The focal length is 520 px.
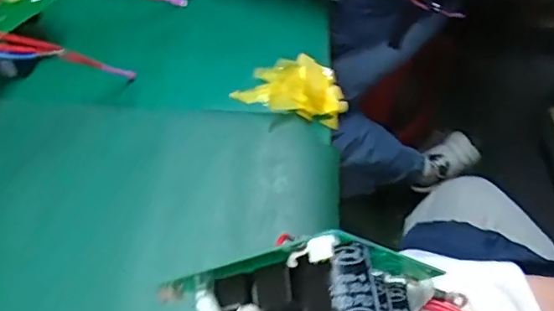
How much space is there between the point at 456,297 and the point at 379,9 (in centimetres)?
61.2

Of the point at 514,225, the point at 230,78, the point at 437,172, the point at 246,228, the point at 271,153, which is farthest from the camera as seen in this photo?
the point at 437,172

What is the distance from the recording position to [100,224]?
433 mm

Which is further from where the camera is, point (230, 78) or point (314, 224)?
point (230, 78)

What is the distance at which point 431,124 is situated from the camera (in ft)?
4.544

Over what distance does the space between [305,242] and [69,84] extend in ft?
1.216

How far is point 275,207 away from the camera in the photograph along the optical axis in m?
0.440

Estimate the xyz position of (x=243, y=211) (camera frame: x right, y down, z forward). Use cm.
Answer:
(-2.8, 4.7, 43.8)

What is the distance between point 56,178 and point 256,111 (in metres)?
0.188

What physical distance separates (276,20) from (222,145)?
213mm

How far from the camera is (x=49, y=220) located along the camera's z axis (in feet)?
1.425

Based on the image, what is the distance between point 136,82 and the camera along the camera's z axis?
1.732ft

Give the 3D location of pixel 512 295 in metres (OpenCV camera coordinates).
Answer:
(0.169, 0.100, 0.369)

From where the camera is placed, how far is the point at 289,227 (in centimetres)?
43.0

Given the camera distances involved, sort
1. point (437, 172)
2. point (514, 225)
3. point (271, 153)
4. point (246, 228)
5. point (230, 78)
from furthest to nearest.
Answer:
1. point (437, 172)
2. point (514, 225)
3. point (230, 78)
4. point (271, 153)
5. point (246, 228)

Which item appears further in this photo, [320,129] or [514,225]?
[514,225]

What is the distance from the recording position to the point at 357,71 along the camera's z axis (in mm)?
932

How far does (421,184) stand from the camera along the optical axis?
3.719 feet

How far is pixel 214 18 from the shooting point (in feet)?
1.941

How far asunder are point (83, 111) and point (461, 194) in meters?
0.477

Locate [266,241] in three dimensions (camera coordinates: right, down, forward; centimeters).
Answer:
(-0.8, 6.9, 42.1)

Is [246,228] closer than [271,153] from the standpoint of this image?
Yes

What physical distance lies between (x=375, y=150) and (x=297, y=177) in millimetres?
569
